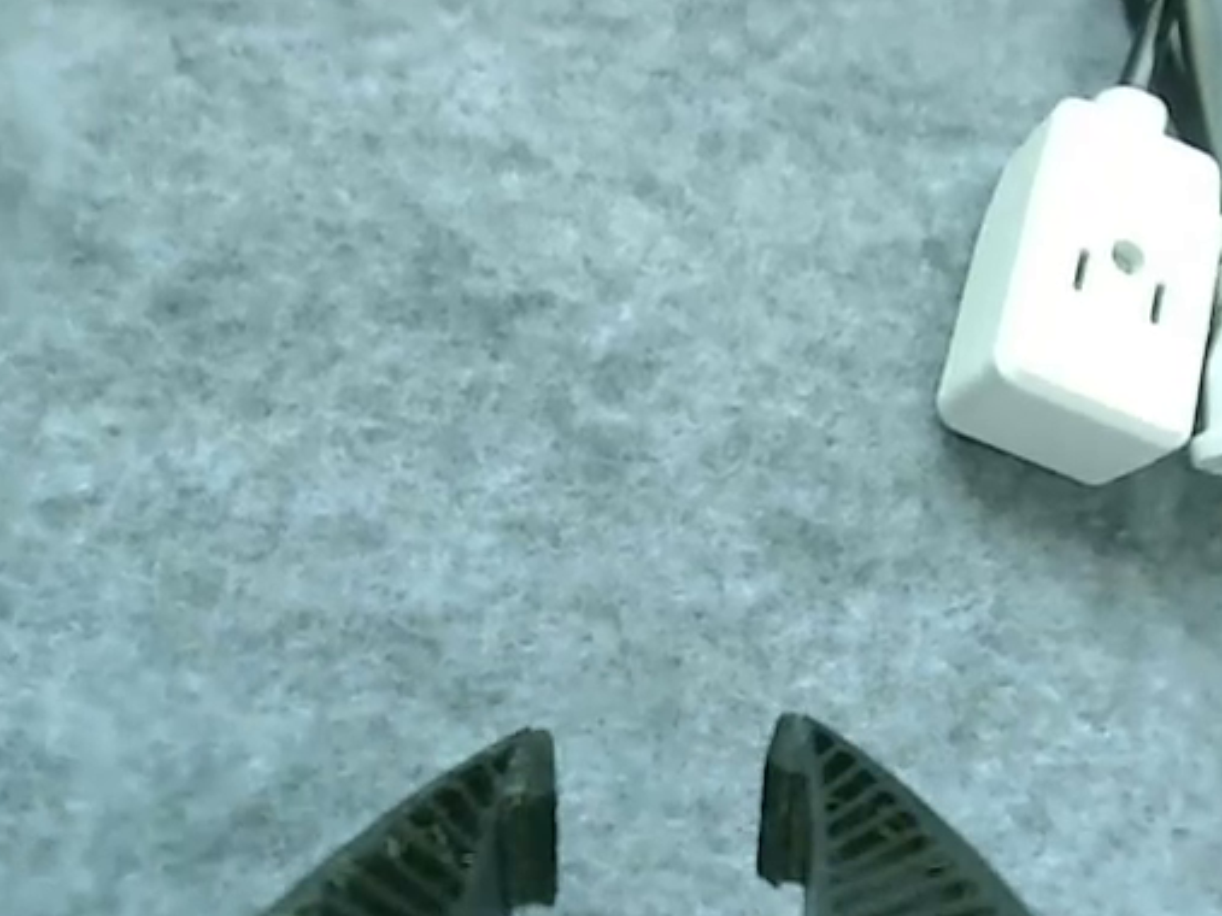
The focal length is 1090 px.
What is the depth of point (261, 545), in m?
0.137
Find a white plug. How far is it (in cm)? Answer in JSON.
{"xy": [1073, 365], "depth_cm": 14.2}
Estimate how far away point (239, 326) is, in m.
0.140
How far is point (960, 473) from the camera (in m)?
0.158
